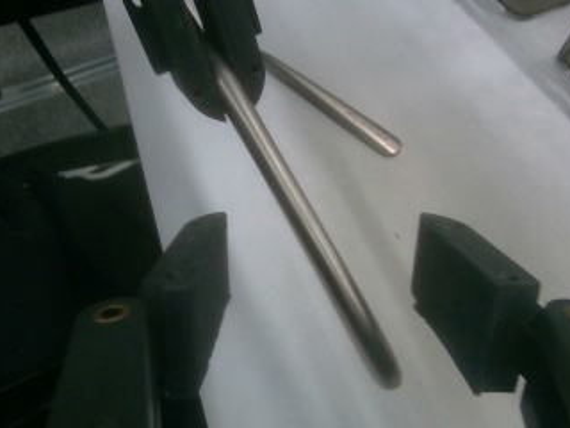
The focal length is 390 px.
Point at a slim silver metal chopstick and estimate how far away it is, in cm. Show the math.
Pixel: (259, 147)
Edge pixels: (208, 51), (395, 386)
Span in pixels = sqrt((395 - 208)**2 + (386 - 51)**2) = 384 px
Actual span ~ 11.1 cm
Distance from the camera = focal length * actual span / span in pixels = 390 * 11.1 / 384 = 11.3 cm
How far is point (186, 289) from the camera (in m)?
0.069
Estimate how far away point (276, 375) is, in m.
0.166
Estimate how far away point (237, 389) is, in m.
0.164
